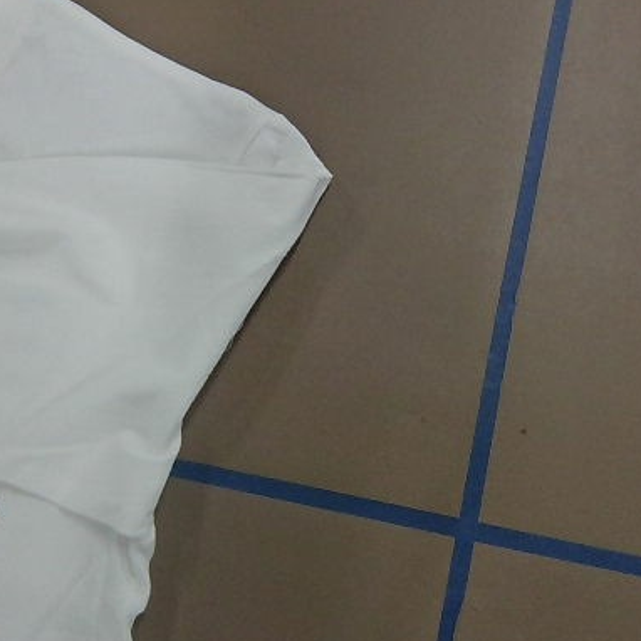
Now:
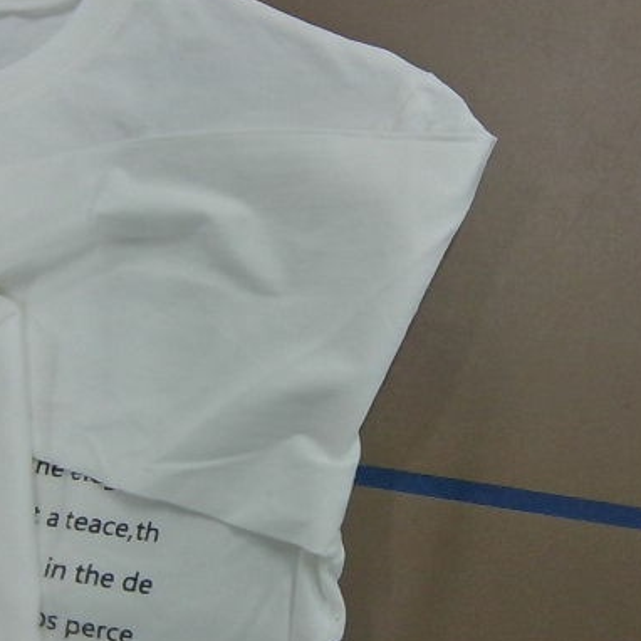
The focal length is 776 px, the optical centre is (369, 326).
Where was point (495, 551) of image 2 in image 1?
[291, 542]
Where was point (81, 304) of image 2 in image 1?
out of view
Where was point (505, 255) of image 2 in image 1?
[330, 281]
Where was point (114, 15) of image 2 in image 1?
[6, 49]
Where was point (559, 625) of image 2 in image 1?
[340, 610]
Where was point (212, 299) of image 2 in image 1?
[65, 306]
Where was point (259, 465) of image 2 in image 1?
[88, 455]
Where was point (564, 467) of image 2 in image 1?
[360, 471]
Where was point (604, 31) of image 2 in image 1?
[440, 83]
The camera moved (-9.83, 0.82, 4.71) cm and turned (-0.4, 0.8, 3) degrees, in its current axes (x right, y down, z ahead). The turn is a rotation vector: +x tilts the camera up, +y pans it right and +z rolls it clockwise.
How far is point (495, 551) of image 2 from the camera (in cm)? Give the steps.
In image 1: (291, 542)
Lens distortion: small
Corrected for the turn = (291, 542) rotated by (0.4, -0.8, -3) degrees = (291, 541)
Disparity in x = 291 − 495 = -204 px
Pixels from centre = 291 − 369 = -78 px
Depth = (focal length × move right − pixels from centre × move ahead) ÷ disparity = (776 × (-9.83) − (-78) × 4.71) ÷ (-204) = (-7628.08 − (-367.38)) ÷ (-204) = -7260.7 ÷ (-204) = 35.6 cm
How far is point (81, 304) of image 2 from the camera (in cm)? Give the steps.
In image 1: out of view, so can't triangulate
Depth by eye ≈ 38.5 cm
